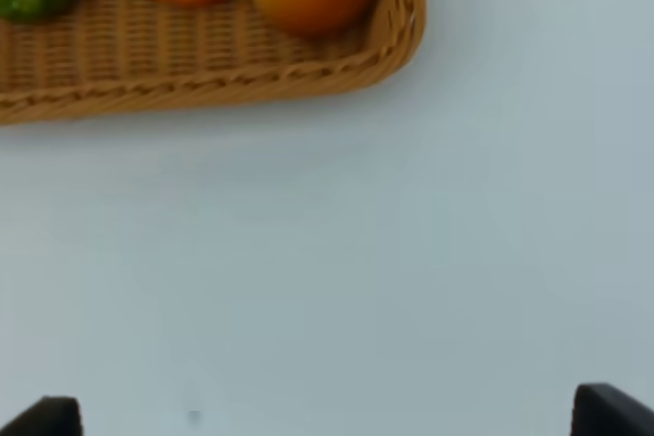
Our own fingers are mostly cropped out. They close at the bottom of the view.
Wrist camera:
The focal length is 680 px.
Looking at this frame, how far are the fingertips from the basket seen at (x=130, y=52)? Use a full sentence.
Measured from the fingertips, the basket seen at (x=130, y=52) is 35.1cm away.
